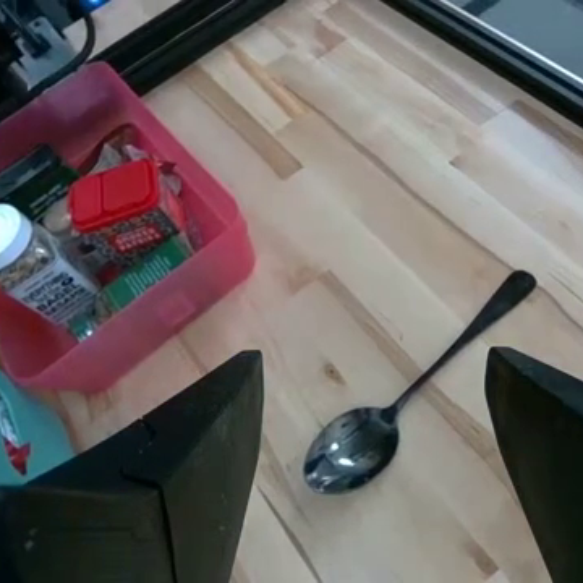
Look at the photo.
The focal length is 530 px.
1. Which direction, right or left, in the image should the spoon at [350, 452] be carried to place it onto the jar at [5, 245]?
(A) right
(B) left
(B) left
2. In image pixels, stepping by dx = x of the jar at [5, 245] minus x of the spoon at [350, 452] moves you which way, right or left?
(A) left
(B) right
(A) left
